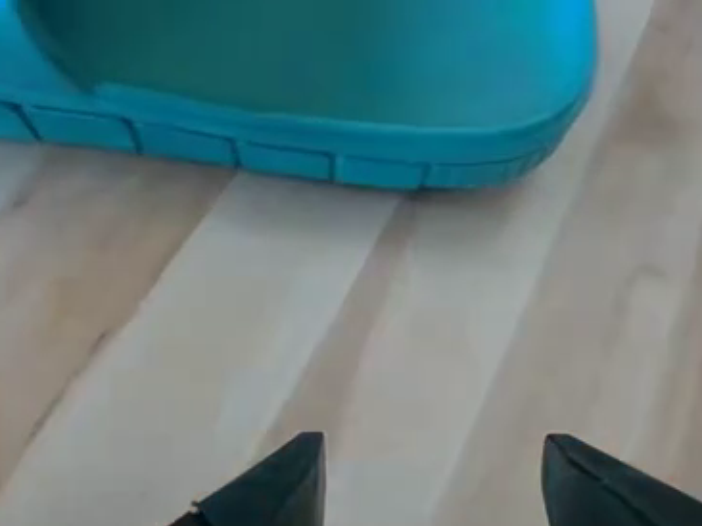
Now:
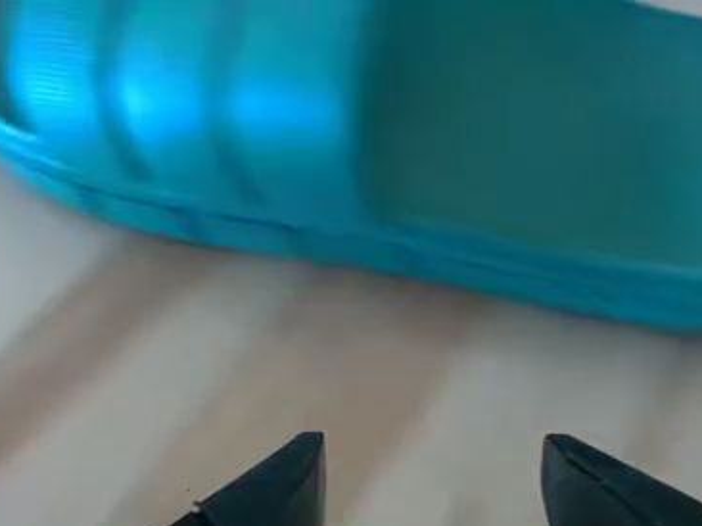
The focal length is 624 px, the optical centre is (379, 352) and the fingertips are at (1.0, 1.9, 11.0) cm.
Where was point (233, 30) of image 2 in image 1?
out of view
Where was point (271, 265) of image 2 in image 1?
[10, 151]
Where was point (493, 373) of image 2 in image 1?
[232, 250]
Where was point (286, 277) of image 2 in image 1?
[25, 162]
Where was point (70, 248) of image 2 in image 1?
out of view
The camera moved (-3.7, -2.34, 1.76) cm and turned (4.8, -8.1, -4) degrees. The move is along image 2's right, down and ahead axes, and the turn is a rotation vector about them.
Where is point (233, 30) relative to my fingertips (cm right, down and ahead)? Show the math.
In image 1: out of view, so can't triangulate
Estimated depth ≈ 12.3 cm
Right of the camera = (x − centre x) × depth / focal length = (233 − 379) × 12.3 / 624 = -2.9 cm
Down from the camera = (y − centre y) × depth / focal length = (30 − 352) × 12.3 / 624 = -6.3 cm
From the fingertips = (right, down, depth) − fingertips = (-2.9, -6.3, 12.3) − (1.0, 1.9, 11.0) = (-3.9, -8.2, 1.3) cm
Between the fingers? no
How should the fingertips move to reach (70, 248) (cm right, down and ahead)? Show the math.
In image 1: out of view, so can't triangulate
Estimated depth ≈ 17.0 cm
Right of the camera = (x − centre x) × depth / focal length = (70 − 379) × 17.0 / 624 = -8.4 cm
Down from the camera = (y − centre y) × depth / focal length = (248 − 352) × 17.0 / 624 = -2.8 cm
From the fingertips = (right, down, depth) − fingertips = (-8.4, -2.8, 17.0) − (1.0, 1.9, 11.0) = (-9.4, -4.7, 6.0) cm
Between the fingers? no
